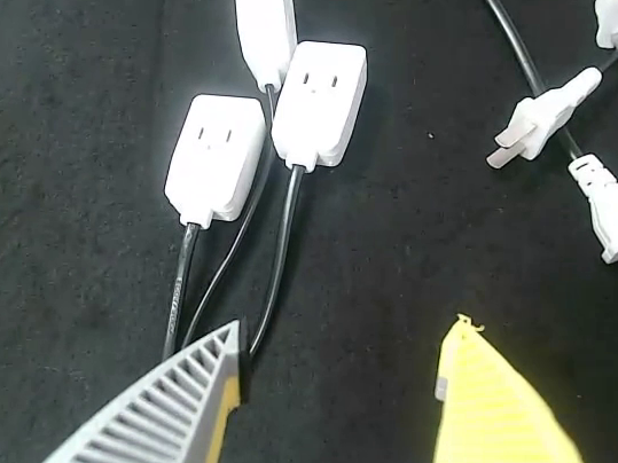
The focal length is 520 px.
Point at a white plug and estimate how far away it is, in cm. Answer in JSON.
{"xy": [216, 157], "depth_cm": 20.1}
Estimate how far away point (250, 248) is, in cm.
20.4
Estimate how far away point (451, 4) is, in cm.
23.3
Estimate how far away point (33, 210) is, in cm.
22.8
